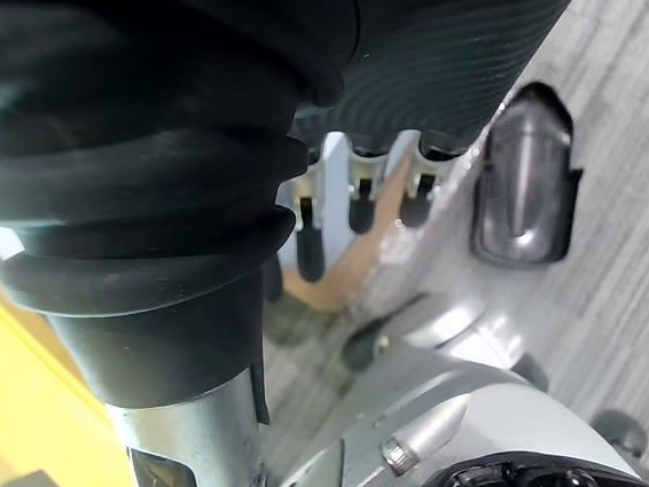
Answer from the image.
Q1. What's the depth of point <511, 250> in this frame?
A1. Approx. 531 millimeters.

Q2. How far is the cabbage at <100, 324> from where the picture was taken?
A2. I don't see a cabbage.

Q3. Check whether the camera can see a grey floor. Answer yes or no.
A3. Yes.

